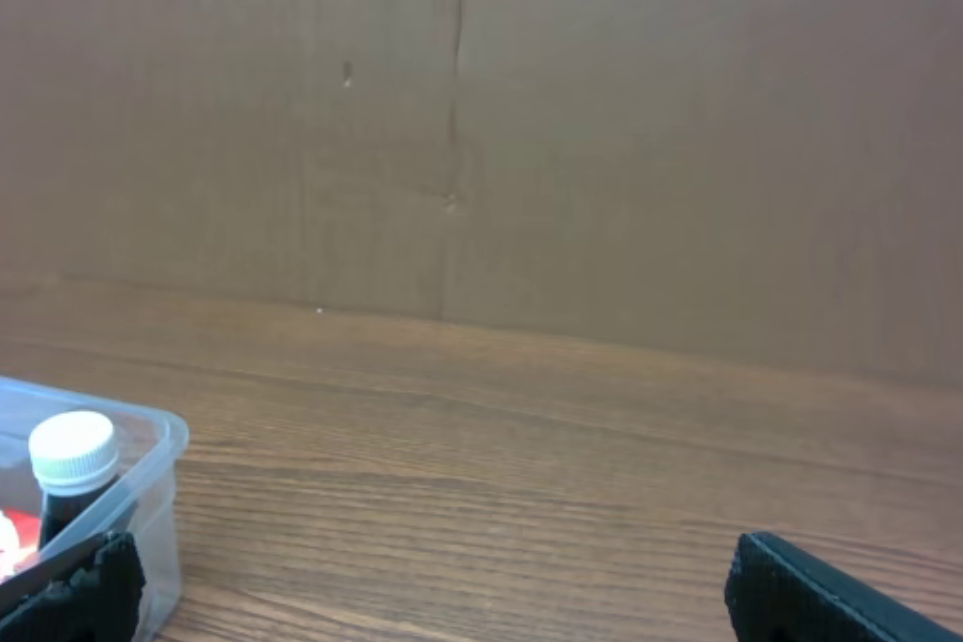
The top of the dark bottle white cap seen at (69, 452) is 4.6 in above the work surface.
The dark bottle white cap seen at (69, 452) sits 9.2 in from the camera.
